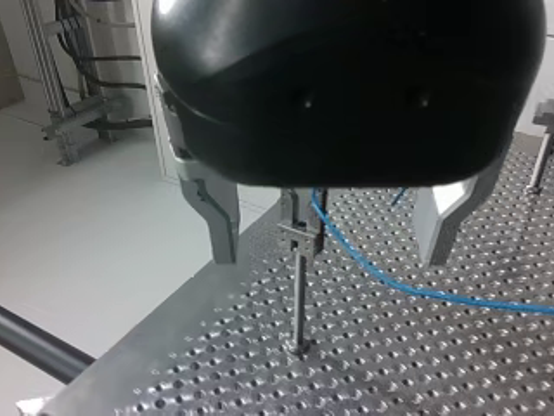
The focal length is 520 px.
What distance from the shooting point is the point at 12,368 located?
54.07 inches

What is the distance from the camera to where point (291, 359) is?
0.423 meters

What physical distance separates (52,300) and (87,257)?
196 millimetres

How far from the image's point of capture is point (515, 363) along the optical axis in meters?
0.417

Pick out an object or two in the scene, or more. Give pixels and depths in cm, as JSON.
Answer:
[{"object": "clip post", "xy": [298, 260], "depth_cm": 38.1}]

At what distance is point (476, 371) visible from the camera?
41.0 cm

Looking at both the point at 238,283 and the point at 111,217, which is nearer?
the point at 238,283

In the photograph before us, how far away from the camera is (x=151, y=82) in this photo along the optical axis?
1809 mm

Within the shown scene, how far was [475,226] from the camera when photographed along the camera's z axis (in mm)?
576

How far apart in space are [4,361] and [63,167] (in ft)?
3.179

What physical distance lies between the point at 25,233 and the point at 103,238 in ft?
0.894

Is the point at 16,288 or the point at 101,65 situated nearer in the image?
the point at 16,288

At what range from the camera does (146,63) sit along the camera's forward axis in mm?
1778

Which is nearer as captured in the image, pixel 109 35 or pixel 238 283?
pixel 238 283

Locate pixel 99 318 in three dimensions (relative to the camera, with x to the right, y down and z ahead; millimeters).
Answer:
(-488, 303, 1458)

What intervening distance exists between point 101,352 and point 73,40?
1271mm

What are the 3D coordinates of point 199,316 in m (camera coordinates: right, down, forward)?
(-0.068, 0.095, 0.464)

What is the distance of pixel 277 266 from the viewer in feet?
1.708
